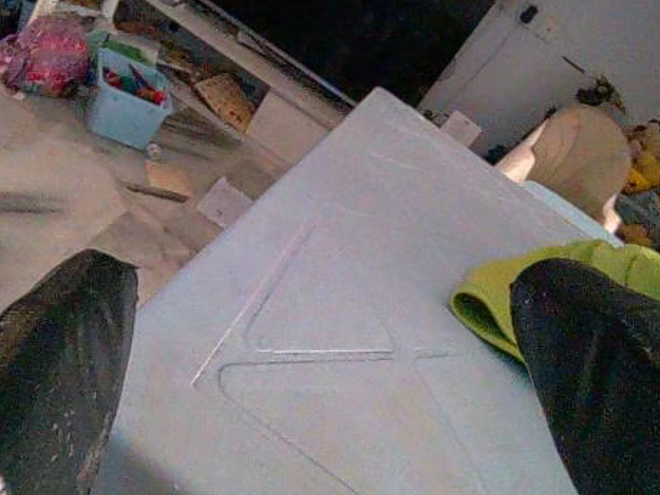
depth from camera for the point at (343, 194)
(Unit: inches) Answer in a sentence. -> It's roughly 14.7 in from the lens.
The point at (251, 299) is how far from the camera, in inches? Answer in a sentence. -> That's 8.4 in.
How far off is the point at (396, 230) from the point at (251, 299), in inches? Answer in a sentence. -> It's about 7.2 in.
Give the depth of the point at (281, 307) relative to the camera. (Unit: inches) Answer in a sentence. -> It's about 8.7 in away.
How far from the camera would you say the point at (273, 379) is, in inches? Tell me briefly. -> About 7.3 in from the camera.
